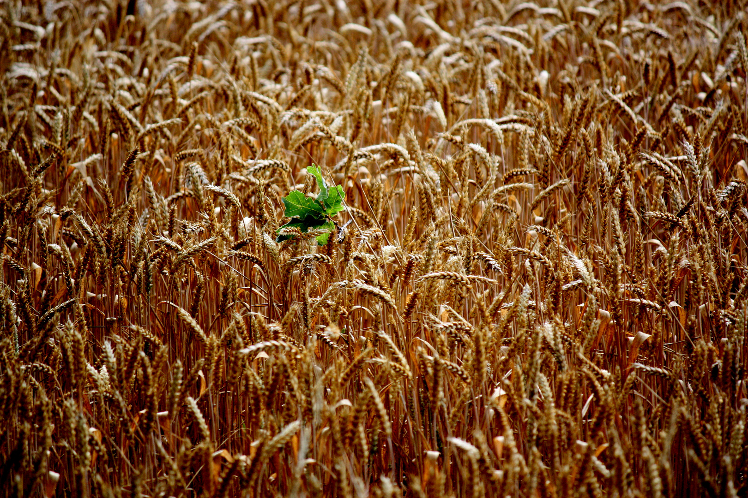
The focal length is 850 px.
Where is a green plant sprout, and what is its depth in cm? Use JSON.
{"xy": [312, 209], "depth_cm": 195.4}
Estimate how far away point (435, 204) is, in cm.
208.4
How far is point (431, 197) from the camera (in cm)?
208.3
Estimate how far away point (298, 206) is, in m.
1.952
